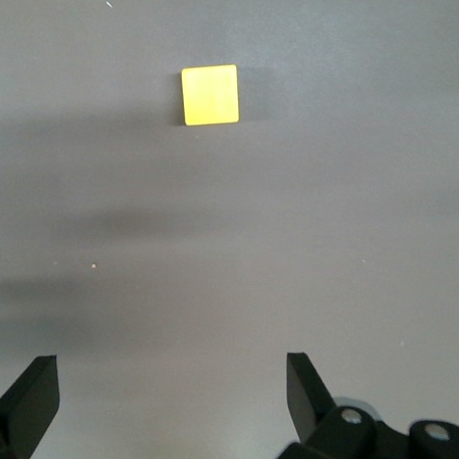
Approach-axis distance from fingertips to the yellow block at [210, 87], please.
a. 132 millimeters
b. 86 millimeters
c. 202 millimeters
c
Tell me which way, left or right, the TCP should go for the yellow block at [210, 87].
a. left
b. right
b
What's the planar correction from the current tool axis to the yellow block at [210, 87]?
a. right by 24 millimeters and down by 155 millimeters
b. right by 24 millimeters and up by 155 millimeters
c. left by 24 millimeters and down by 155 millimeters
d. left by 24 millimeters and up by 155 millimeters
b
